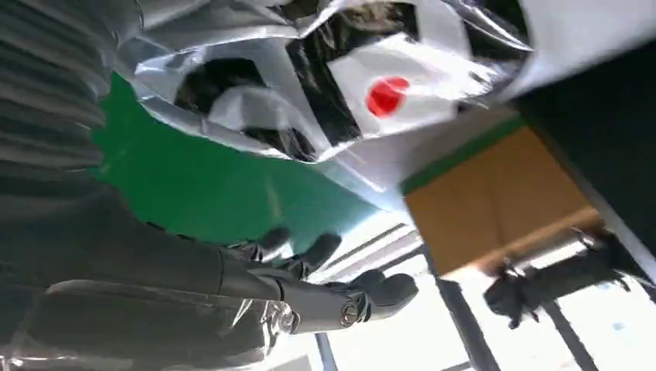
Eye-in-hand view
I'm trying to tell which is farther from the camera, point (476, 175) or point (357, 150).
My answer is point (476, 175).
If I drew a straight line from point (485, 151) to point (578, 330), how long would it be in cm?
Roughly 270.3cm.
How much distance lies between point (630, 319) and point (357, 150), point to point in cm?
Approximately 293.6cm.
need distance point (476, 175) to point (573, 284)
Use cm.
Just about 16.4cm.
For this image, determine the depth of point (573, 284). Use cm.
Point (573, 284) sits about 38.3cm away.
For point (578, 330) and point (447, 136), whose distance to the camera is larger?
Probably point (578, 330).
please estimate depth for point (630, 319)
Use cm.
I'd estimate 222.7cm.
